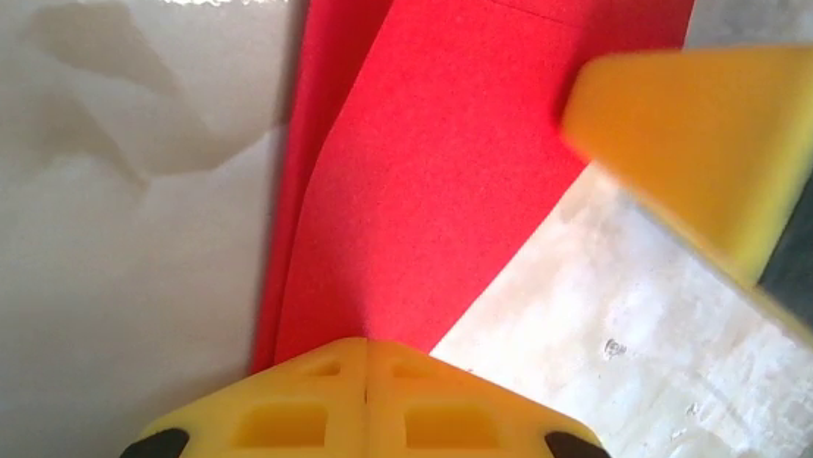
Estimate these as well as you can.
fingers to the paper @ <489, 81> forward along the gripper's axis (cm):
2.0
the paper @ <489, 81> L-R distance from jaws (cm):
2.0 to the right
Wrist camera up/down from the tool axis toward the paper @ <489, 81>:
up
